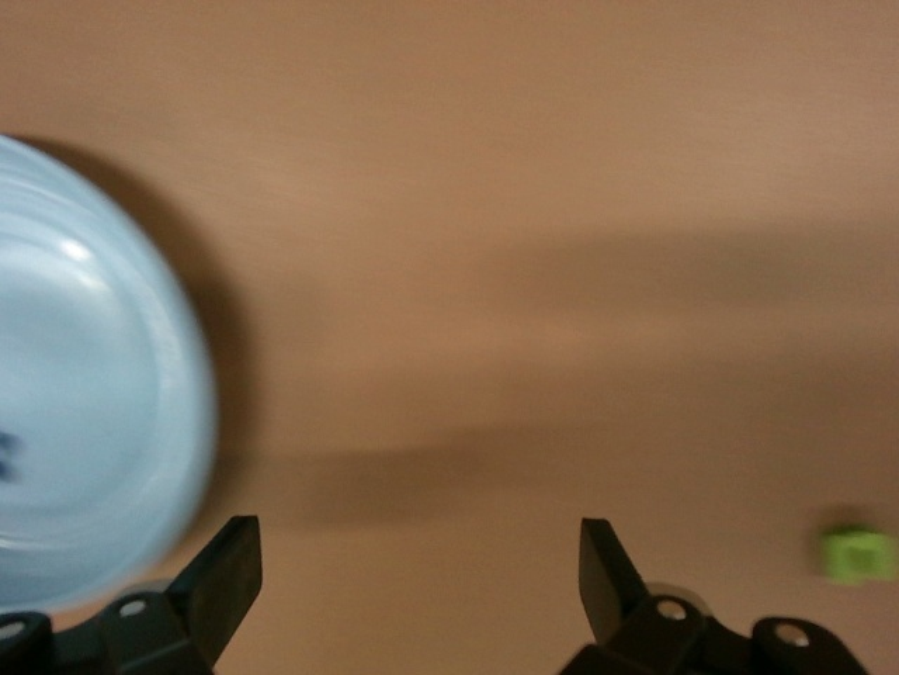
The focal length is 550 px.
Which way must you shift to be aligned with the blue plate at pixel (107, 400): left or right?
Left.

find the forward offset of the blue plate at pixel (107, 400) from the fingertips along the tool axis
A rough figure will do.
About 0.07m.

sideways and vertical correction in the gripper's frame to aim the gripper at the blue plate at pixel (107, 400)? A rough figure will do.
Left 0.14m, up 0.03m.

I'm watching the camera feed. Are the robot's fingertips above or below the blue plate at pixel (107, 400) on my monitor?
Below.

